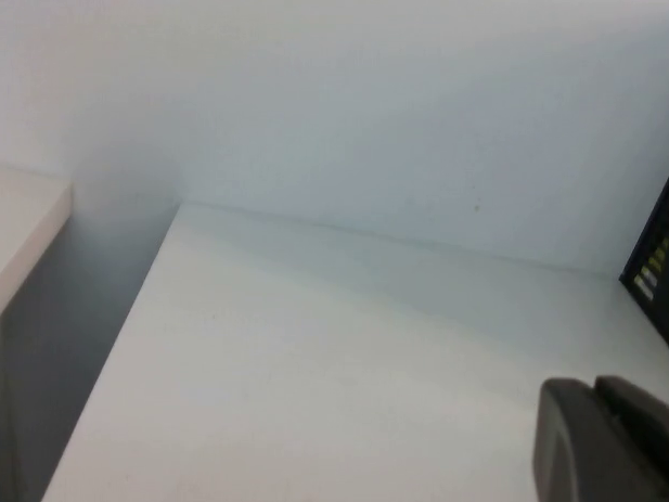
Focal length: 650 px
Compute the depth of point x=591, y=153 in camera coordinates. About 0.574 metres.
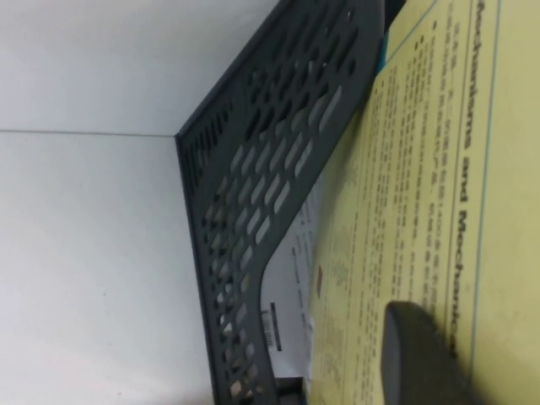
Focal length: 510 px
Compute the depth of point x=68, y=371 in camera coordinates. About 0.354 metres.
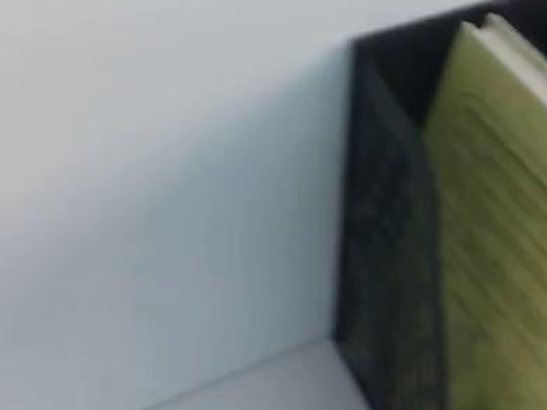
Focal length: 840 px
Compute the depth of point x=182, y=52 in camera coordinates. About 0.369 metres.
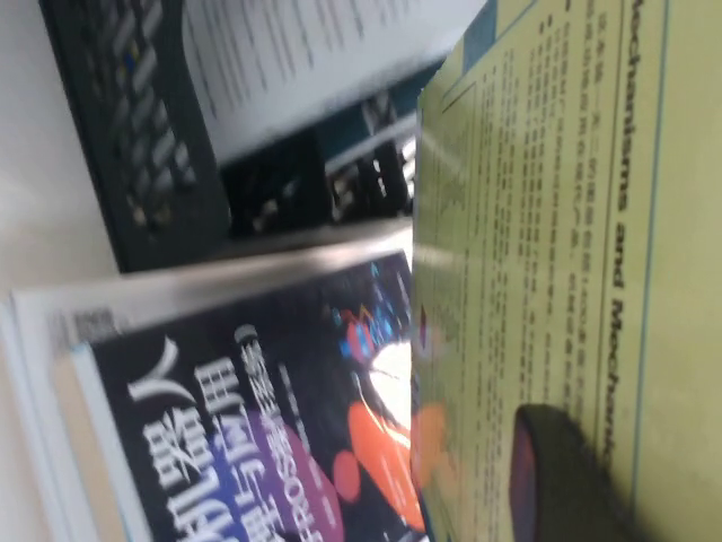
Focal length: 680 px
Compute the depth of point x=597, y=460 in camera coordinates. About 0.099 metres.
